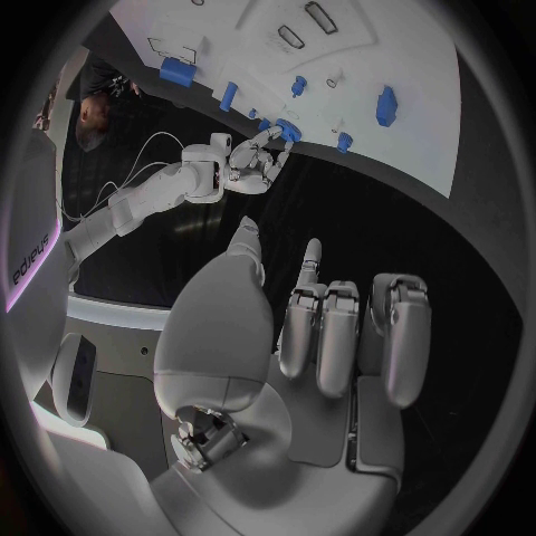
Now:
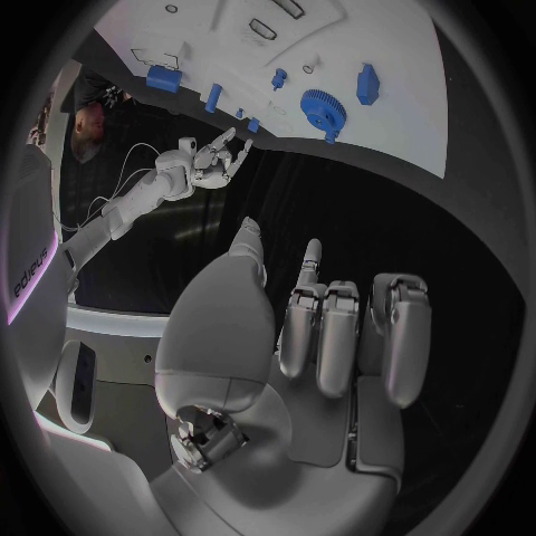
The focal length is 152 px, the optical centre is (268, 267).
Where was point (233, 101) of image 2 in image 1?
[247, 101]
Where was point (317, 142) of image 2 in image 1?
[327, 148]
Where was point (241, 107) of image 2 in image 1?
[254, 108]
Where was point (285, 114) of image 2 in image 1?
[298, 119]
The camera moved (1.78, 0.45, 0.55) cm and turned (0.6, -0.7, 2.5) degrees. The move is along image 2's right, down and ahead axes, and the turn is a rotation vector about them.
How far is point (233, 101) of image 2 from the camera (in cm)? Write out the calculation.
Match in image 1: (247, 101)
Lens distortion: too large to triangulate
Estimated depth ≈ 20.4 cm
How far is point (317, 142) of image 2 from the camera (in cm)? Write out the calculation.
Match in image 1: (327, 148)
Lens distortion: too large to triangulate
Estimated depth ≈ 28.4 cm
